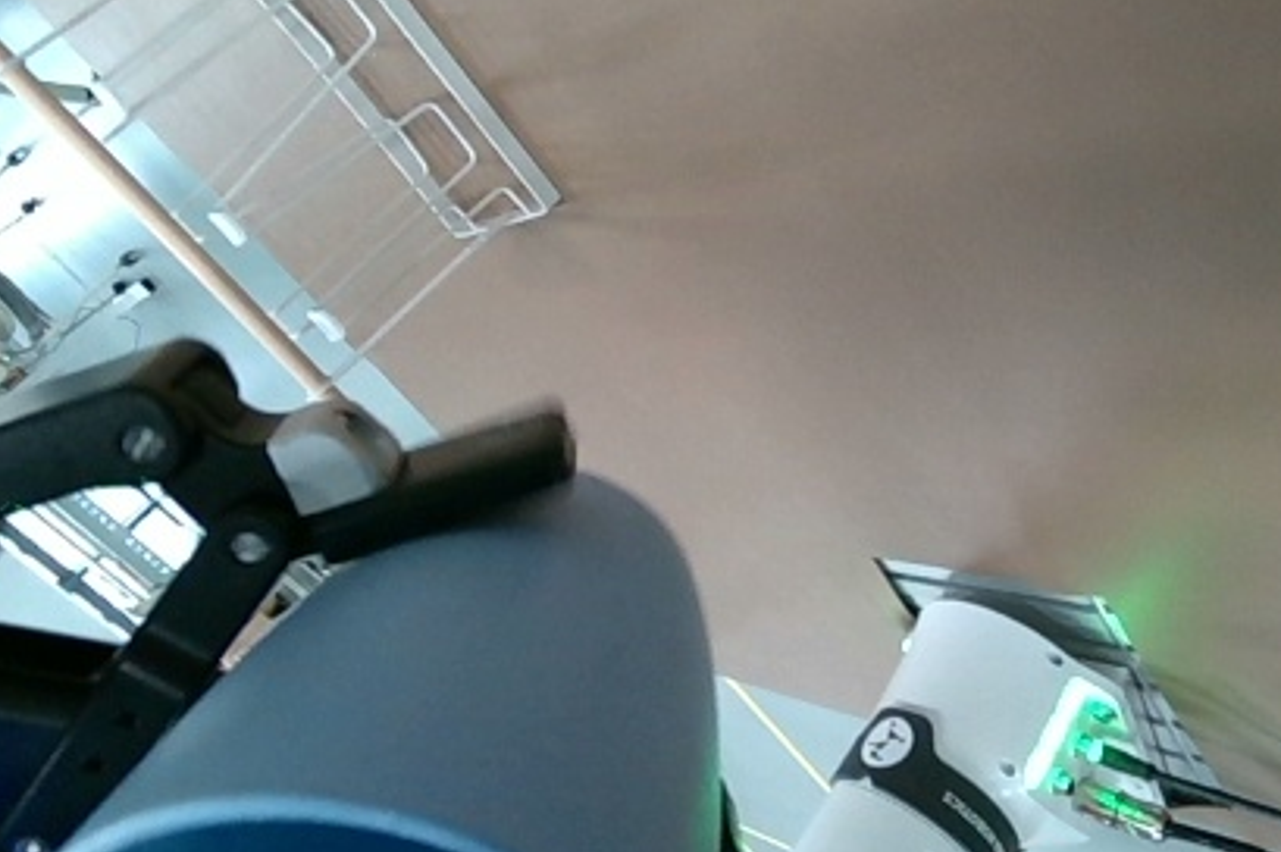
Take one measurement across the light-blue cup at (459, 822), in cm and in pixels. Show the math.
True span ≈ 6.7 cm
Edges: (115, 794), (714, 844)
Span in pixels = √((714 - 115)² + (844 - 794)²) = 601 px
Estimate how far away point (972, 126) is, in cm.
49.4
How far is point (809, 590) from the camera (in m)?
0.984
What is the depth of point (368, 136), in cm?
78.8
